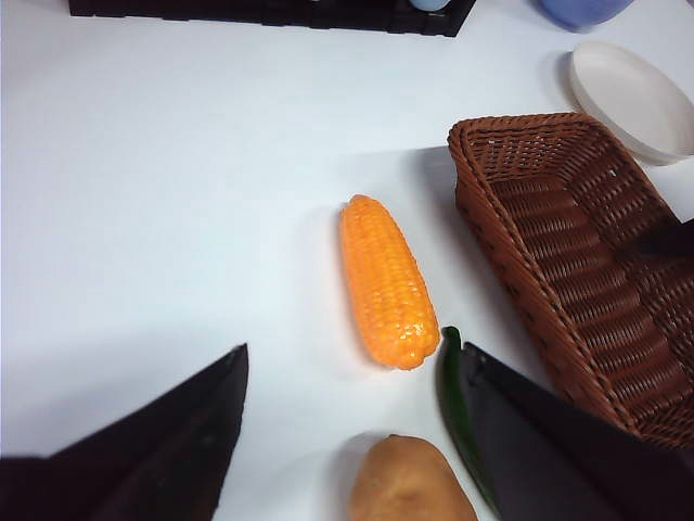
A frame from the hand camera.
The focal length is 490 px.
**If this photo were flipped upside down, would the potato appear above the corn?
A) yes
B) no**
A

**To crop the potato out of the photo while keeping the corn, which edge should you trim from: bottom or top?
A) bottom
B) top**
A

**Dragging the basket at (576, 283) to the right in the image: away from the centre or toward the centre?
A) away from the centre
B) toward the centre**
A

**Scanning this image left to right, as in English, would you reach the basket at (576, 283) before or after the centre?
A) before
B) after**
B

